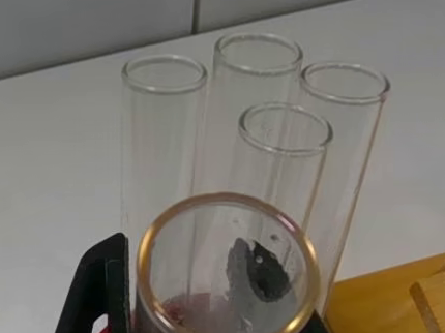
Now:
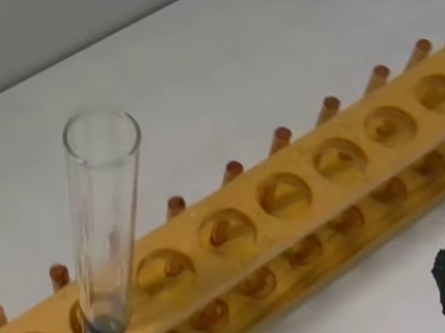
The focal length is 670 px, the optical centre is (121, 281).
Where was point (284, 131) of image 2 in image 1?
out of view
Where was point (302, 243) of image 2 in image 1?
out of view
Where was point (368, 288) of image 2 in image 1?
out of view
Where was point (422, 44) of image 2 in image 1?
out of view
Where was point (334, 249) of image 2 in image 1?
out of view
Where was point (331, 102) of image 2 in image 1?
out of view
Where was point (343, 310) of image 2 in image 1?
out of view
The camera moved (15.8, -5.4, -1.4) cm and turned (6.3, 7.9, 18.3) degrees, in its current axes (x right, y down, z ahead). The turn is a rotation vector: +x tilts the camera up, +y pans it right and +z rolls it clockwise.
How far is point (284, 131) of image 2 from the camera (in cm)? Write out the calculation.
Same point in image 1: out of view, so can't triangulate
Estimated depth ≈ 29.1 cm
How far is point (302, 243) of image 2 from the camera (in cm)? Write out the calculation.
Same point in image 1: out of view, so can't triangulate
Estimated depth ≈ 33.4 cm
